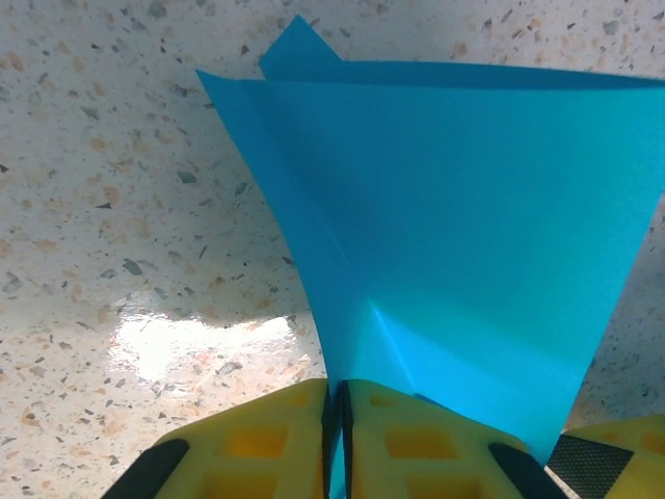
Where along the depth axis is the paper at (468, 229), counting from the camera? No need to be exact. about 0.10 metres
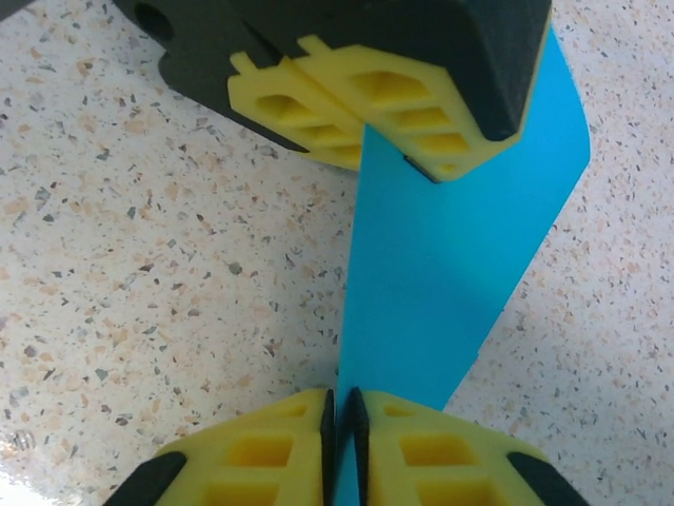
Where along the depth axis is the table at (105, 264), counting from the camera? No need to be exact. about 0.11 metres
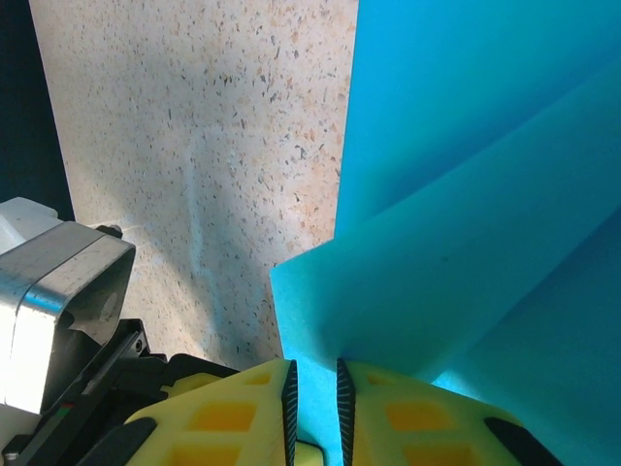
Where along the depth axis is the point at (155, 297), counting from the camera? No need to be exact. about 0.30 metres
